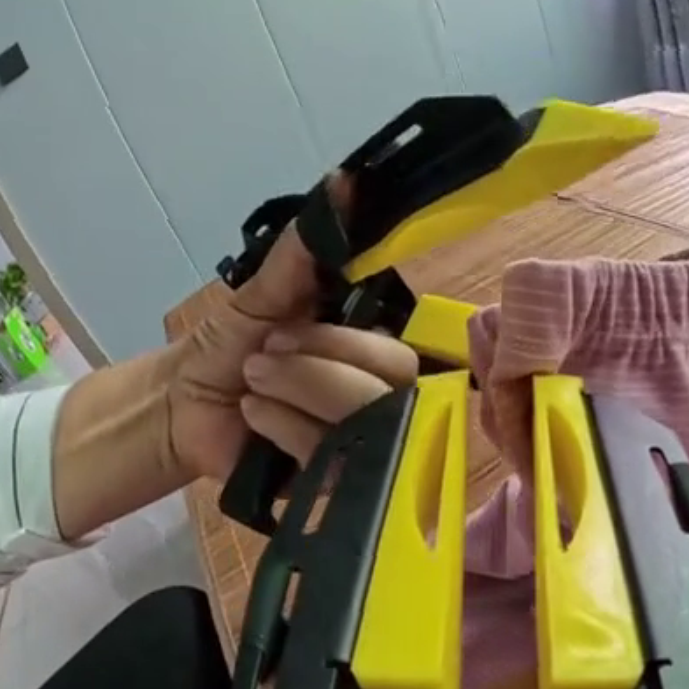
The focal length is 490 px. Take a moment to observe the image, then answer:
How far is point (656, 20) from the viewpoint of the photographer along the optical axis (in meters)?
2.080

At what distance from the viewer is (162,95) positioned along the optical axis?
1.829m

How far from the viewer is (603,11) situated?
2086mm

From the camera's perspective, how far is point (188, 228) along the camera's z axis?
208.7cm

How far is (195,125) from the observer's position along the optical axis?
1923 mm

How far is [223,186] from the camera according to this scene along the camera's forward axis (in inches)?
81.21

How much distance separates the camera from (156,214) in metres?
2.027

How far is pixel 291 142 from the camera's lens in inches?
80.92

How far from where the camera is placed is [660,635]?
51mm
